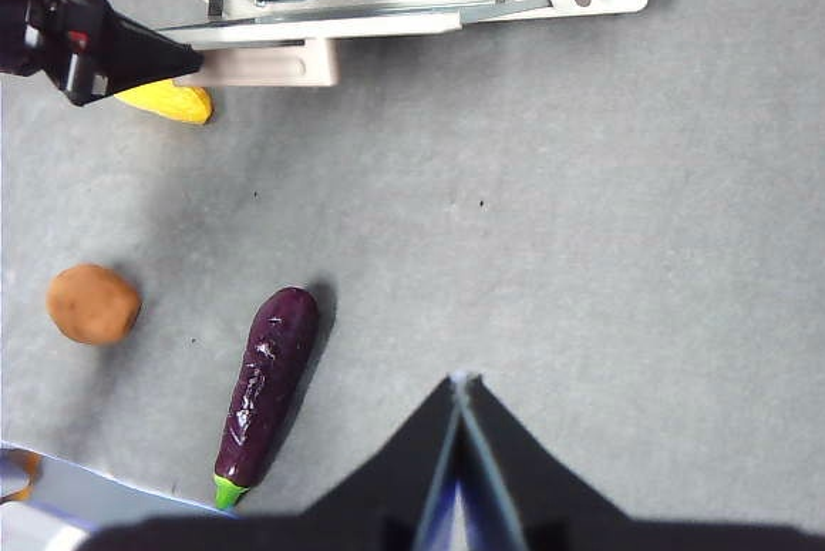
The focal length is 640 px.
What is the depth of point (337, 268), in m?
0.506
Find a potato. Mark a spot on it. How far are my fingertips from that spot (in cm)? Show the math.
Where the fingertips would meet: at (466, 391), depth ≈ 13.4 cm
Potato: at (93, 305), depth ≈ 53.4 cm
Forward = object depth - fingertip depth = 53.4 - 13.4 = 40.0 cm
Right of the fingertips ≈ -30.9 cm
Down from the fingertips ≈ 0.6 cm
Distance = √(forward² + right² + down²) = √(40.0² + (-30.9)² + 0.6²) = 50.5 cm
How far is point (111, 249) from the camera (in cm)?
61.1
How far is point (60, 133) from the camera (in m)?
0.689
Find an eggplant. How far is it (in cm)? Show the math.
Position in the image: (286, 322)
Edges: (234, 389), (289, 408)
Span in the image = √((289 - 234)² + (408 - 389)²) = 58 px
Actual span ≈ 4.2 cm
Depth = focal length · actual span / span in the image = 640 · 4.2 / 58 = 46.3 cm
